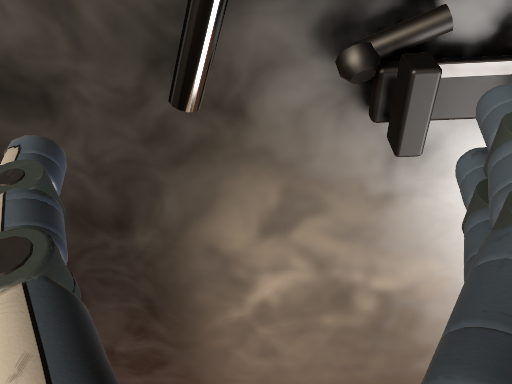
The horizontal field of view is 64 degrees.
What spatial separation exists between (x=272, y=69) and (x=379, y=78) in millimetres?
68

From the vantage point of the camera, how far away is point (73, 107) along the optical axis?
0.946 feet

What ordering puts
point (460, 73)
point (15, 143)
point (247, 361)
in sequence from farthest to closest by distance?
point (247, 361), point (460, 73), point (15, 143)

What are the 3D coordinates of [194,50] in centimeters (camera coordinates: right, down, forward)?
(-3.6, -8.2, 23.9)

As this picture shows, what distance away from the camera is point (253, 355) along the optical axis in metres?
0.504

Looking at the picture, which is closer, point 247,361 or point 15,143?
point 15,143

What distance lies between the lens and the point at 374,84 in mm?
265

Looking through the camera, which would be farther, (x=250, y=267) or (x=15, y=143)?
(x=250, y=267)

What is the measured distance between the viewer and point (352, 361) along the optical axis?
511 mm

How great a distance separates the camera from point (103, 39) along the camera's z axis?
0.258 meters

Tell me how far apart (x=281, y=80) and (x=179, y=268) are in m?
0.215

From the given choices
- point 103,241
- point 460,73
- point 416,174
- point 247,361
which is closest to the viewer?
point 460,73

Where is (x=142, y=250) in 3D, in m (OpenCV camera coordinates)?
(-0.106, 0.054, 0.384)

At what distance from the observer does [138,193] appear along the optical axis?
339 mm

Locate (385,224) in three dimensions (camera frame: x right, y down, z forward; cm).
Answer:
(11.2, 2.8, 35.8)

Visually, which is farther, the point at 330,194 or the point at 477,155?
the point at 330,194

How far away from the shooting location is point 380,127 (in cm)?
29.6

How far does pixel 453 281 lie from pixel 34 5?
41.6 cm

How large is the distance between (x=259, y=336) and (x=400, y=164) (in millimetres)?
269

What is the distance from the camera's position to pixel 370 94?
0.279 metres

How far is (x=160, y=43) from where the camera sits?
0.849 feet

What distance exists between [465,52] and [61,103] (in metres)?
0.270

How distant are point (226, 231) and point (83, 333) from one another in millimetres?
297
